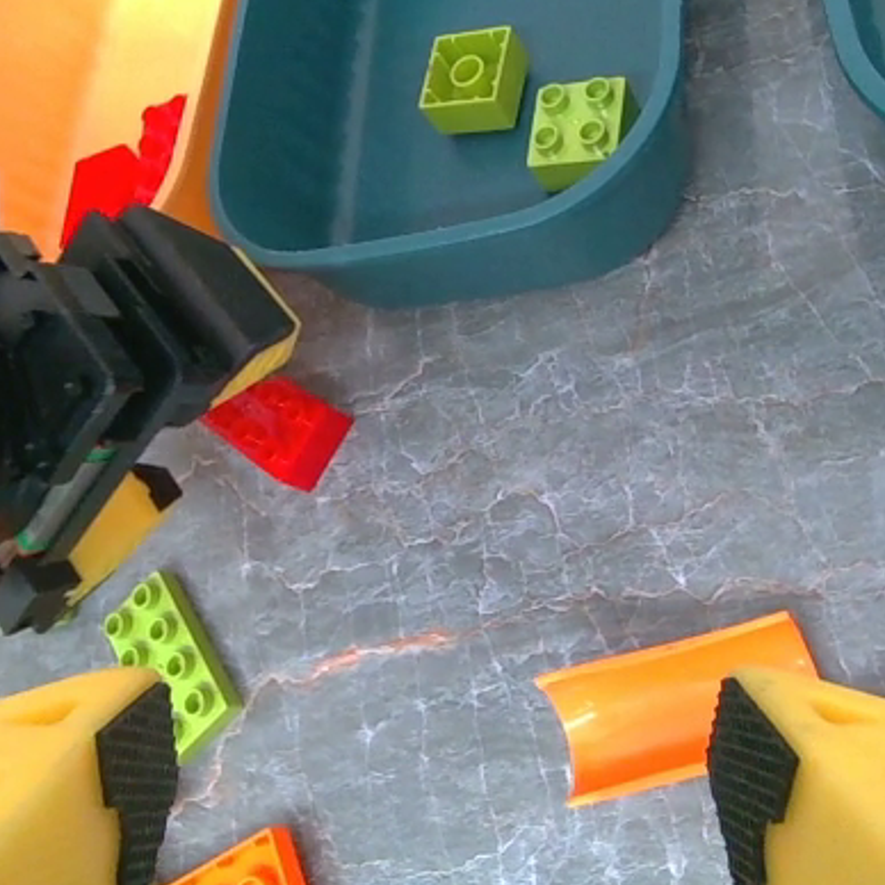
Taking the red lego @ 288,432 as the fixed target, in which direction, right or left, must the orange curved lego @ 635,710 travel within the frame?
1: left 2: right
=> 1
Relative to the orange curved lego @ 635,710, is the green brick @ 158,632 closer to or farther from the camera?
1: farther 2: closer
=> 1
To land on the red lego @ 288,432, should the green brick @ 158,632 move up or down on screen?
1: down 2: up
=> 2
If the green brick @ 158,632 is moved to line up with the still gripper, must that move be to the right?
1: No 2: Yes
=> 2
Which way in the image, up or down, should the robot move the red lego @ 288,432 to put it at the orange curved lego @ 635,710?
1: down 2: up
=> 1
